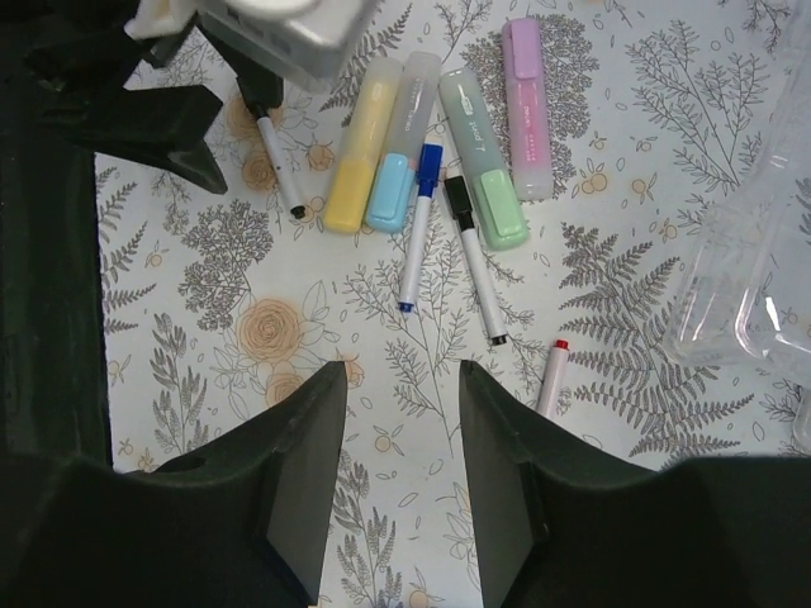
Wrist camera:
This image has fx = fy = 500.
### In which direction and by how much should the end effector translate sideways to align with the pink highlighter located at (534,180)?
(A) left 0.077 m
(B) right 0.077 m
B

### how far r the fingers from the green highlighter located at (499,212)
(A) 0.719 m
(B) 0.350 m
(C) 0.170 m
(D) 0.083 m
C

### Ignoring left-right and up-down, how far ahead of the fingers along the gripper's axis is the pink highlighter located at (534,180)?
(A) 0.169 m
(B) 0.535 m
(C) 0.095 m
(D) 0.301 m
A

